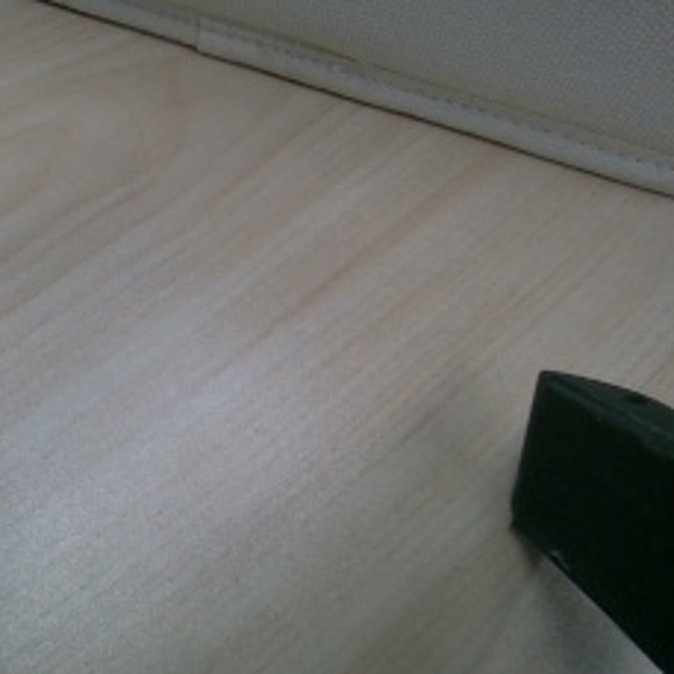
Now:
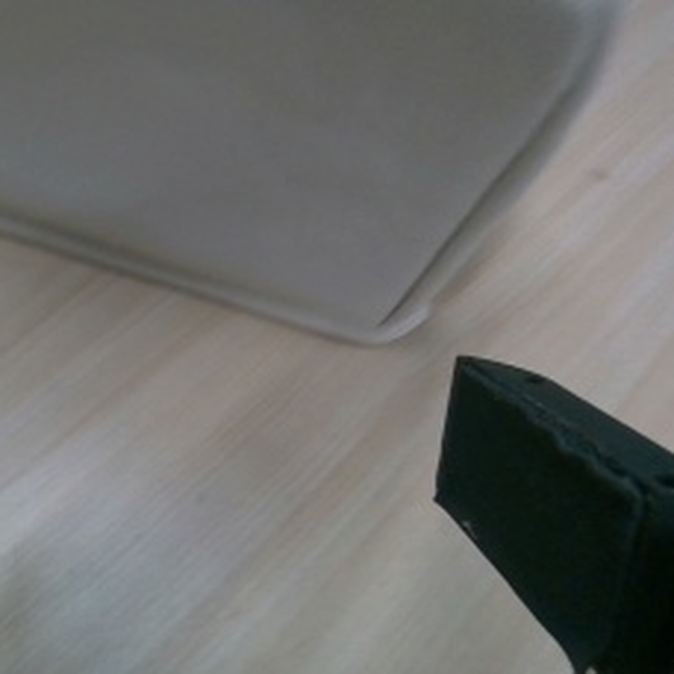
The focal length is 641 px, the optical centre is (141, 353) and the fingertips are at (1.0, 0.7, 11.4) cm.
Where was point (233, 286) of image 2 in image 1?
[524, 115]
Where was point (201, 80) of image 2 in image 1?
out of view
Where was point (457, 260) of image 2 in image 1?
out of view
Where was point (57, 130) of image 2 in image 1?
out of view
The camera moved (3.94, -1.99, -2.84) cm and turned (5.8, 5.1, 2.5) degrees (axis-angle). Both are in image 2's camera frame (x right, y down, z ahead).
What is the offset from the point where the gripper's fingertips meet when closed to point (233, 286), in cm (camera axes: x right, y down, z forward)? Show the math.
In image 1: (524, 115)
Lens distortion: small
Corrected for the turn = (524, 115) rotated by (-5.8, -5.1, -2.5) degrees = (431, 181)
Parallax in x = 431 - 233 = 198 px
Pixels from centre = 431 - 141 = 290 px
Depth = (focal length * move right - pixels from centre * move ahead) / parallax = (641 * 3.94 - 290 * (-2.84)) / 198 = (2525.54 - (-823.6)) / 198 = 3349.14 / 198 = 16.9 cm
Right of the camera = (x - centre x) * depth / focal length = (233 - 141) * 16.9 / 641 = 2.4 cm
Down from the camera = (y - centre y) * depth / focal length = (286 - 353) * 16.9 / 641 = -1.8 cm
From the fingertips = (right, down, depth) - fingertips = (2.4, -1.8, 16.9) - (1.0, 0.7, 11.4) = (1.4, -2.5, 5.5) cm
Would the fingertips close on that exact spot? no
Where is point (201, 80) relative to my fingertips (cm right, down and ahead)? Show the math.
In image 1: out of view, so can't triangulate
Depth by eye ≈ 11.9 cm
Right of the camera = (x - centre x) * depth / focal length = (201 - 141) * 11.9 / 641 = 1.1 cm
Down from the camera = (y - centre y) * depth / focal length = (80 - 353) * 11.9 / 641 = -5.1 cm
From the fingertips = (right, down, depth) - fingertips = (1.1, -5.1, 11.9) - (1.0, 0.7, 11.4) = (0.1, -5.8, 0.5) cm
Would the fingertips close on that exact spot? no
